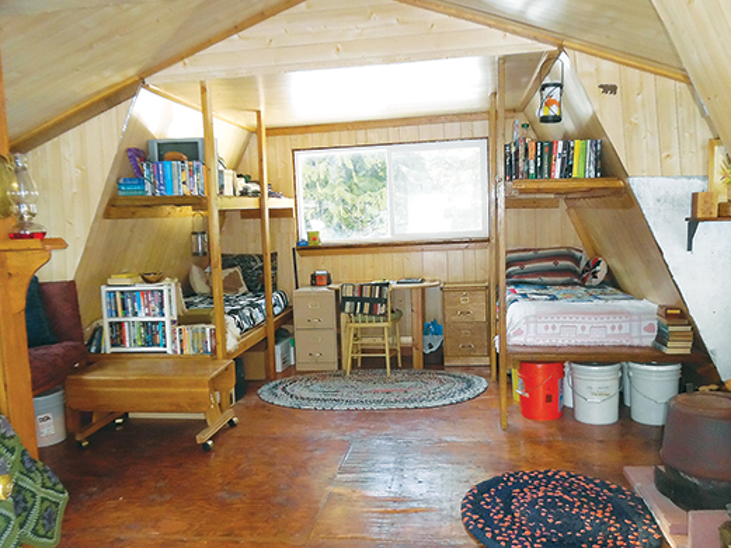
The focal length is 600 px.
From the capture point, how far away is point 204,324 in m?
4.24

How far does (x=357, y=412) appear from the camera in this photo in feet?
13.5

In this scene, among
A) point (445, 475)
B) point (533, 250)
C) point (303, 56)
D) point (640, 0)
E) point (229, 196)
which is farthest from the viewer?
point (533, 250)

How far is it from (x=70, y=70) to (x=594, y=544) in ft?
10.8

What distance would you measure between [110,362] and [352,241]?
2801 mm

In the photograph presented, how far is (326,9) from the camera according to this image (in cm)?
354

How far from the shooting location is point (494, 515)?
2581 millimetres

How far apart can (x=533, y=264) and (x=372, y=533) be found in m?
3.38

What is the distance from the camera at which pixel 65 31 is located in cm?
277

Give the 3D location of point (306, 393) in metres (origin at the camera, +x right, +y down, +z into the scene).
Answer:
(-0.45, 0.92, 4.59)

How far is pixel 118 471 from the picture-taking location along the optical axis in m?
3.26

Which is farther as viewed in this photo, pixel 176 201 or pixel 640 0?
pixel 176 201

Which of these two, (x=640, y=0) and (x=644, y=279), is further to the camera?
(x=644, y=279)

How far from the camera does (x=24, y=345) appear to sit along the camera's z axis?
2164 mm

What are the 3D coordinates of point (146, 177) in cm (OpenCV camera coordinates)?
(-145, -64, 401)

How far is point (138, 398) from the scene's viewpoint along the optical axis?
11.4ft

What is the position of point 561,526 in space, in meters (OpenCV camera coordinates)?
(0.81, 1.04, 2.46)

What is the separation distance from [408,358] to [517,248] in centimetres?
144

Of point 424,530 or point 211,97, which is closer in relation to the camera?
point 424,530

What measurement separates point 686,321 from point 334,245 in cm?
328

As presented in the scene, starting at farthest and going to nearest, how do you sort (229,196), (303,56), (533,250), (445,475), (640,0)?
(533,250)
(229,196)
(303,56)
(445,475)
(640,0)

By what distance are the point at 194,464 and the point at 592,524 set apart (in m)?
2.07

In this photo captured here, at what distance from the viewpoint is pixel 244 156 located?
6117 millimetres
